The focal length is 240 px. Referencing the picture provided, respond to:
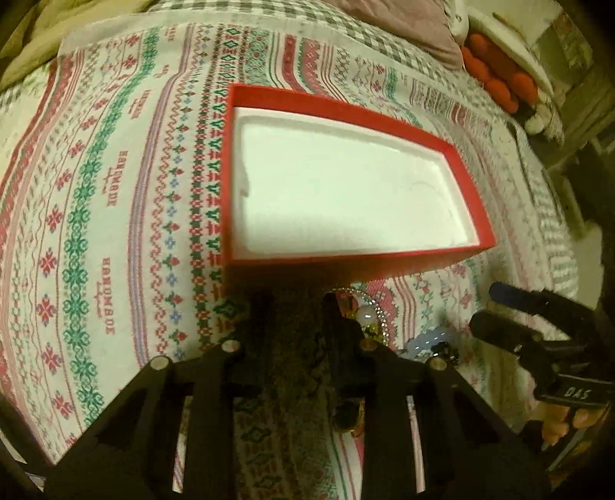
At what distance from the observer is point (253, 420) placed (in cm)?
9.4

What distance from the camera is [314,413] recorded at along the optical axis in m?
0.106

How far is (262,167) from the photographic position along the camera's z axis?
0.107 meters

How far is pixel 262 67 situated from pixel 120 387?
0.971 ft

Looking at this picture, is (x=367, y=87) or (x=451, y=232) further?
(x=367, y=87)

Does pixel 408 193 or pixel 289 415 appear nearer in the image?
pixel 289 415

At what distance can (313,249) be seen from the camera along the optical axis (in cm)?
10.1

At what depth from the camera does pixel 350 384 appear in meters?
0.060

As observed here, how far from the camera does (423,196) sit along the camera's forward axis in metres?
0.145

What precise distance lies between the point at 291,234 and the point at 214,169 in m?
0.076

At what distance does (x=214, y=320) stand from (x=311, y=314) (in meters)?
0.051

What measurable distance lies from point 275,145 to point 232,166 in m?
0.033

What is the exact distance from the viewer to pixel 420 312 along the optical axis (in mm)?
150

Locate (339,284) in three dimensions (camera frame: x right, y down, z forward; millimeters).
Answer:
(24, 24, 132)

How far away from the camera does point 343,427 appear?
0.324 feet

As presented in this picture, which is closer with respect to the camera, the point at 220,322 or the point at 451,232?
the point at 220,322

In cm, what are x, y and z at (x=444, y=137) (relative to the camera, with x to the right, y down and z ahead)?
(19.5, -14.1, 24.9)
